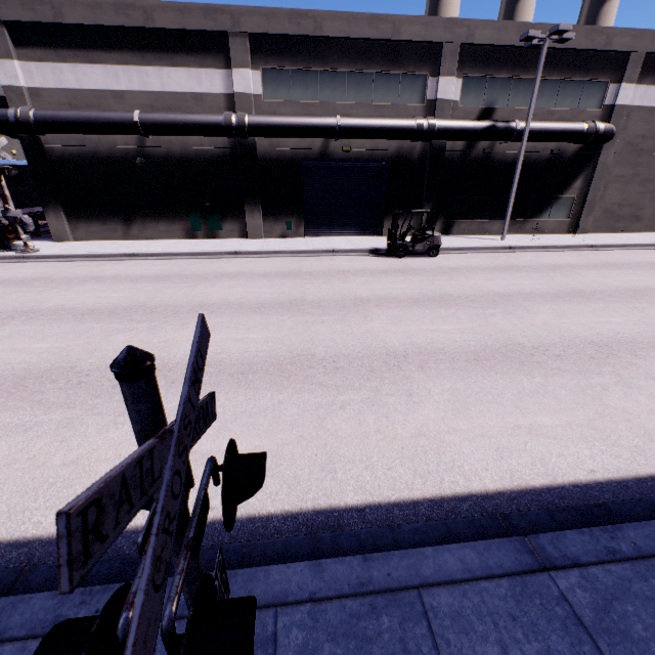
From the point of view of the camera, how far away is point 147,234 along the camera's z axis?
1958 cm

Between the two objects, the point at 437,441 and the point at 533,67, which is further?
the point at 533,67

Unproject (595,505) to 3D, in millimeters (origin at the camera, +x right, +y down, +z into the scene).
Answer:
(3186, 2114, 3898)

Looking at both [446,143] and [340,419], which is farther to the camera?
[446,143]

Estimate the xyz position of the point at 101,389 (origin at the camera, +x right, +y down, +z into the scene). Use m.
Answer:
(-4.23, 1.16, 6.13)

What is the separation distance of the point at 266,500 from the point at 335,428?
156 cm

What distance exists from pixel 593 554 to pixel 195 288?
39.3ft

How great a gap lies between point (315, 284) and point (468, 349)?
253 inches

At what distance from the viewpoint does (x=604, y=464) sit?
4.55 metres

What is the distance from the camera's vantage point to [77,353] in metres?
7.39

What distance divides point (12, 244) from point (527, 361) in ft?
76.8

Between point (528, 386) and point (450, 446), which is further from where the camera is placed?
point (528, 386)

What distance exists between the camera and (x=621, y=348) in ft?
25.3

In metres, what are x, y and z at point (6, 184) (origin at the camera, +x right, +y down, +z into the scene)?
(-15.95, -7.10, 16.28)

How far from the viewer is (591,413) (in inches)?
218

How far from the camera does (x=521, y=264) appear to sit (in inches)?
607

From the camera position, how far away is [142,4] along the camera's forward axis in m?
15.3

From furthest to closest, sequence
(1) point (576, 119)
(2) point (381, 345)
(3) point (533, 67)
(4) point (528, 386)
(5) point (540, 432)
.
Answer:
(1) point (576, 119) > (3) point (533, 67) > (2) point (381, 345) > (4) point (528, 386) > (5) point (540, 432)

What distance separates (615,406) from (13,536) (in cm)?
878

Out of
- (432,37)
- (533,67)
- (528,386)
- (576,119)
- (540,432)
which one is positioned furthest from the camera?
(576,119)

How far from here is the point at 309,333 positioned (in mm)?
8422

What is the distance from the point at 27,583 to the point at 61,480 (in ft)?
4.52

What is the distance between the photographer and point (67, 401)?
5.79m
